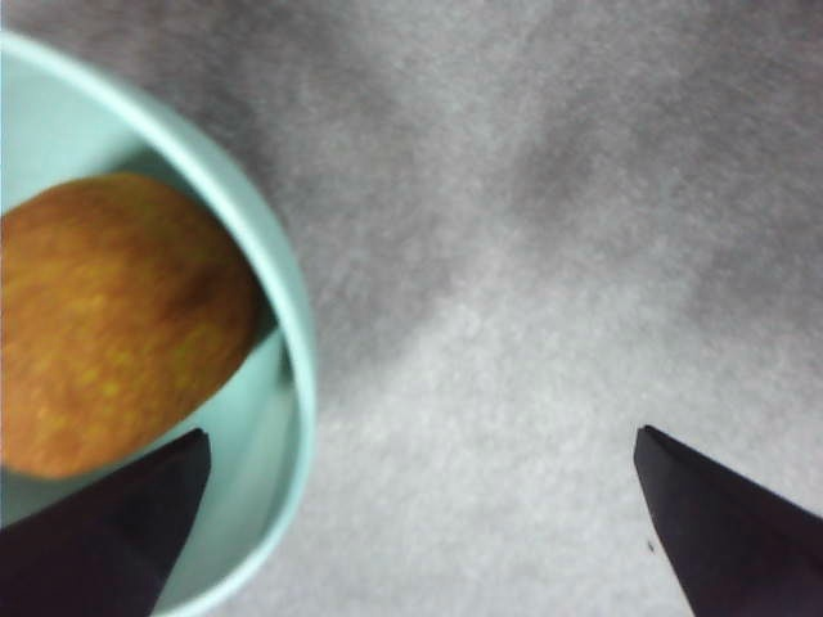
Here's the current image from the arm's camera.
TCP correction for the brownish-orange fruit at pixel x=109, y=323	Left by 5.8 cm / up by 3.1 cm
range to the mint-green bowl at pixel x=298, y=361 from gripper tips	4.2 cm
